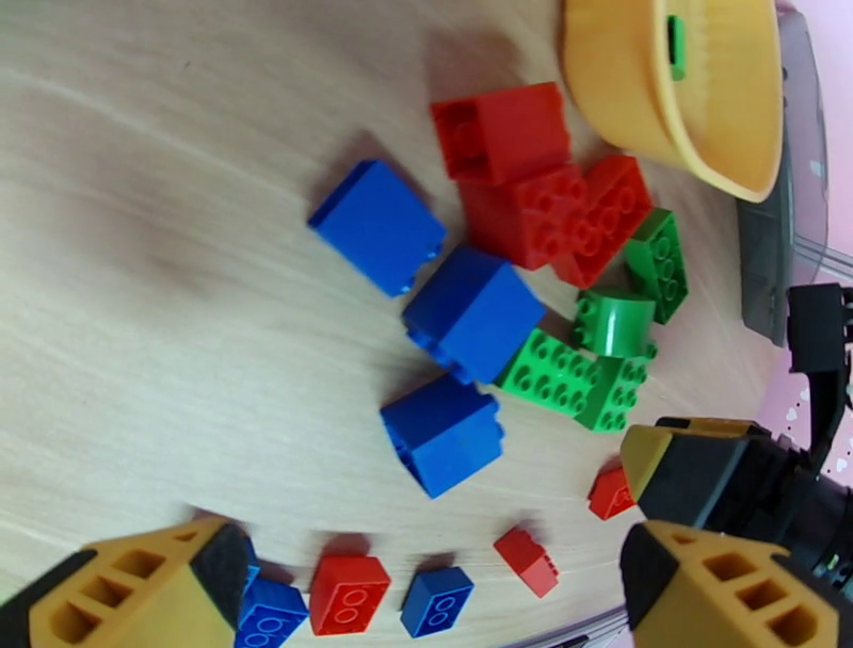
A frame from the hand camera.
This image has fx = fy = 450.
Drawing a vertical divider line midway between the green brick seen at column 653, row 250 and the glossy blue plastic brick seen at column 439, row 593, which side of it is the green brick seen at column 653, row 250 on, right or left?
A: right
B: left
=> A
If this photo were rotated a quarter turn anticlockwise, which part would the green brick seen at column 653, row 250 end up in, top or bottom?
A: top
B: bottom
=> A
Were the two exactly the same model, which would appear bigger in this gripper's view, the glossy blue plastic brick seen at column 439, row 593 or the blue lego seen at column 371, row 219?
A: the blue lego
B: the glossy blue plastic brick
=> A
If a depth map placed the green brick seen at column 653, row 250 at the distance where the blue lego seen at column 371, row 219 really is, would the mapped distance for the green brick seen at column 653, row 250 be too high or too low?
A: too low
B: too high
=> A
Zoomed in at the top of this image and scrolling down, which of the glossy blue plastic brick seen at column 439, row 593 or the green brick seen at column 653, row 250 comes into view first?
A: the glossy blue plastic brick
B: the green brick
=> B
